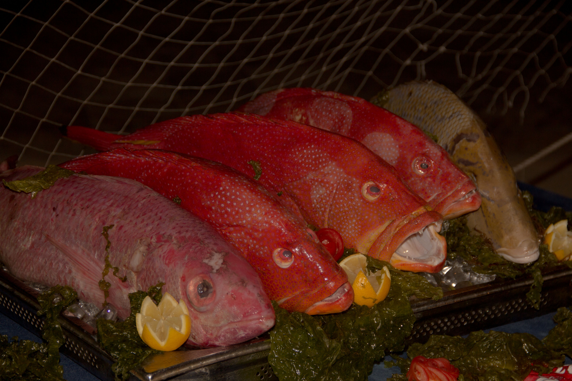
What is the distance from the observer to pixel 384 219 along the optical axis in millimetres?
2352

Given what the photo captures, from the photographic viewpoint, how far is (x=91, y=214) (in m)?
2.12

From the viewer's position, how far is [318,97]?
2891 mm

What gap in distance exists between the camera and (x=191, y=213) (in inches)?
82.8

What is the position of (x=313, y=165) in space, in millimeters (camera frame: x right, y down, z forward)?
(120, -111, 2443)

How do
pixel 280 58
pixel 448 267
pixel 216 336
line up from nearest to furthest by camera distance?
pixel 216 336 → pixel 448 267 → pixel 280 58

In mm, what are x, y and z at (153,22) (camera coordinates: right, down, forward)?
(-2215, -2818, 9188)

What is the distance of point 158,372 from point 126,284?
39 centimetres

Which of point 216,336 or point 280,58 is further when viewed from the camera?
point 280,58

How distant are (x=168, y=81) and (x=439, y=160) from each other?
19.5 ft

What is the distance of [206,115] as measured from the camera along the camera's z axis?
2613mm

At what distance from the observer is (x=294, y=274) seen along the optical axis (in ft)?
6.59

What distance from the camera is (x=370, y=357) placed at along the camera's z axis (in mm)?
2148

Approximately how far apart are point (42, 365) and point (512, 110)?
824 cm

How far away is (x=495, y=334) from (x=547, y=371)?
25cm

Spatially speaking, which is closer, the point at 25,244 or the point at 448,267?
the point at 25,244

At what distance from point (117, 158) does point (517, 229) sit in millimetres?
1934

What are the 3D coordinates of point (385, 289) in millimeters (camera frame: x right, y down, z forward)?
(405, 404, 2236)

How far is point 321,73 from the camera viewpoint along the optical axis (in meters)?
5.33

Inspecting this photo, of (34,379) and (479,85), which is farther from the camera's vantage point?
(479,85)

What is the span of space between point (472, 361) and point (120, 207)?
160cm

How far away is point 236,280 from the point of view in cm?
188

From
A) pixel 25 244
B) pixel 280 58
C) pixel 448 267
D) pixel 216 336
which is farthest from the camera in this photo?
pixel 280 58
